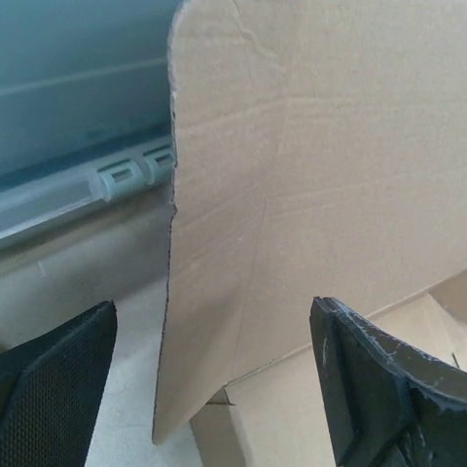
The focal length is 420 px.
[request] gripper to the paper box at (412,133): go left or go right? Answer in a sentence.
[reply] For the paper box at (412,133), it's right.
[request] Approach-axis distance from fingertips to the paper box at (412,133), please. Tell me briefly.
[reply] Still 8.5 centimeters.
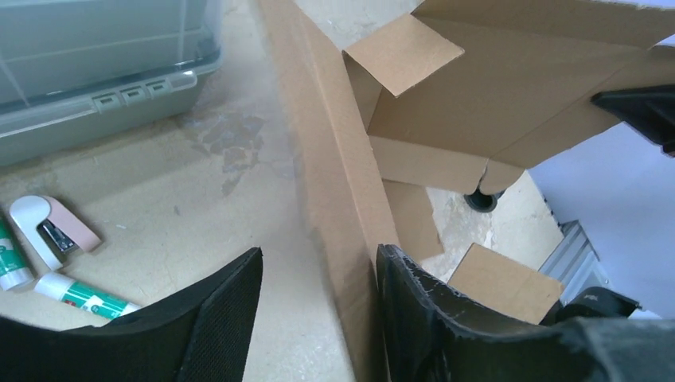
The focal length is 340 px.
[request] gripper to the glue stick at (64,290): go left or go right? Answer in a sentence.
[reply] For the glue stick at (64,290), it's left.
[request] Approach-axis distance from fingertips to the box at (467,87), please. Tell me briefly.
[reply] Still 20.4 centimeters.
